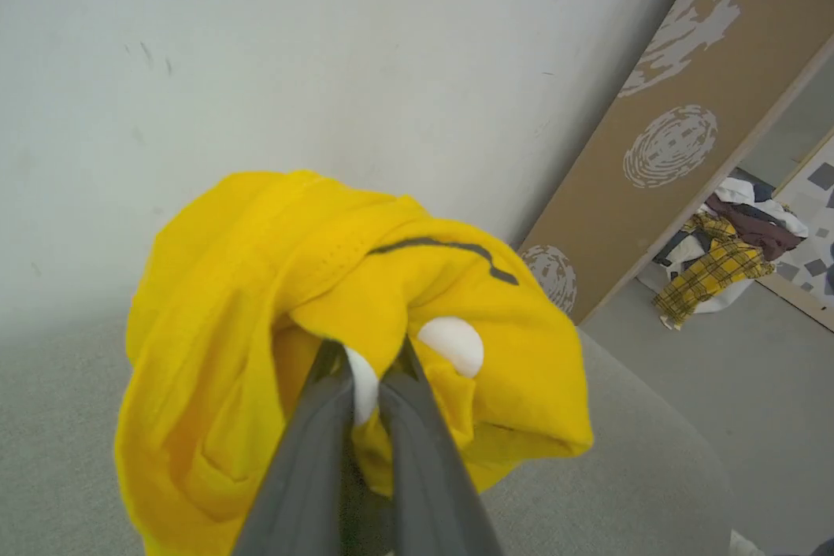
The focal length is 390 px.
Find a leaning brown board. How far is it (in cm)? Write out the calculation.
Pixel: (674, 149)
Edges: (628, 79), (732, 166)
Apparent span = sqrt((732 - 628)^2 + (166 - 79)^2) = 136 px
Real span ≈ 26.0 cm
Depth = focal length * real span / apparent span = 390 * 26.0 / 136 = 74.6 cm
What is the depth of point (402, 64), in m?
0.49
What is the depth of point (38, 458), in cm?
23.8
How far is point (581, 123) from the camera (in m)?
0.88
